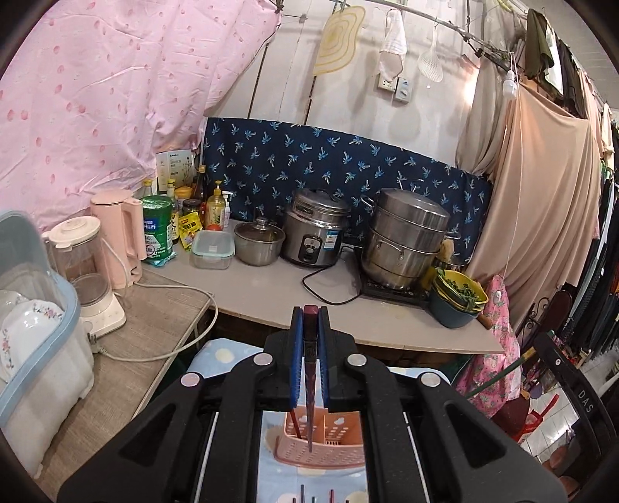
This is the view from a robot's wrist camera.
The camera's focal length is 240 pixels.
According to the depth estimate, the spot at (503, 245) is 91 cm from the camera.
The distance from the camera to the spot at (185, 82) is 64 cm.
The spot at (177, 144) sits 85 cm from the camera.
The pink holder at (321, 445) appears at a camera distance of 24 cm.
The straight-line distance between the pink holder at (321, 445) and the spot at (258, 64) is 139 cm.
